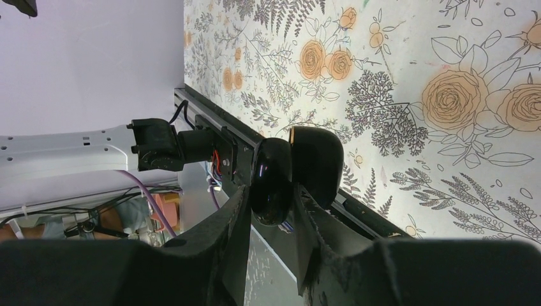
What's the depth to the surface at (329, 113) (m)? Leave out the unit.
0.277
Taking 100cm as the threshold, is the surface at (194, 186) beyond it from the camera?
No
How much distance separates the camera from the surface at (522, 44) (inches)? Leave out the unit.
5.9
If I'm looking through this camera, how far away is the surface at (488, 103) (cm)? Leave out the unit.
16.4
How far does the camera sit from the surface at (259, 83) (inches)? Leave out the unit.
15.0
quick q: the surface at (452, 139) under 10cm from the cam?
No
